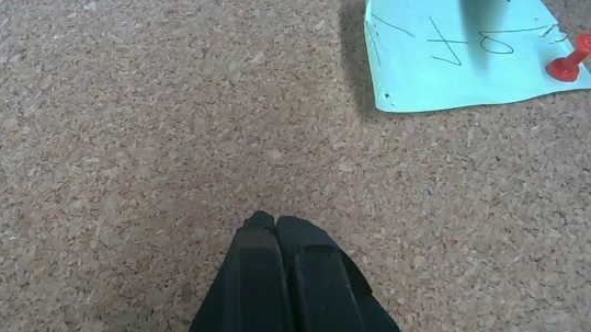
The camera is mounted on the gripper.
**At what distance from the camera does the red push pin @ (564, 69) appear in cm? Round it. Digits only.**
13

